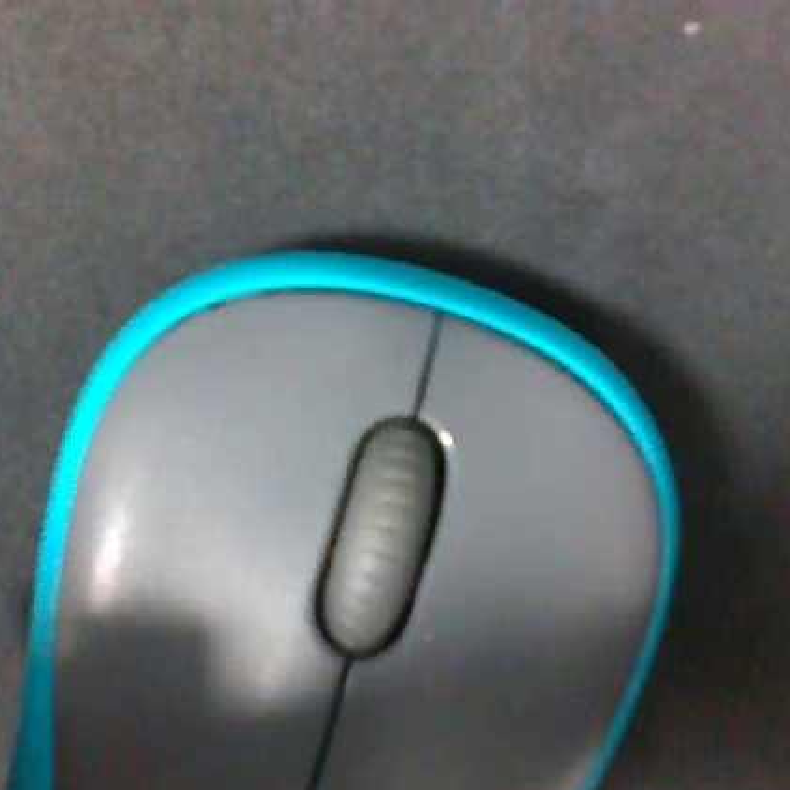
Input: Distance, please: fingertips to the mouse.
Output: 1.3 in.
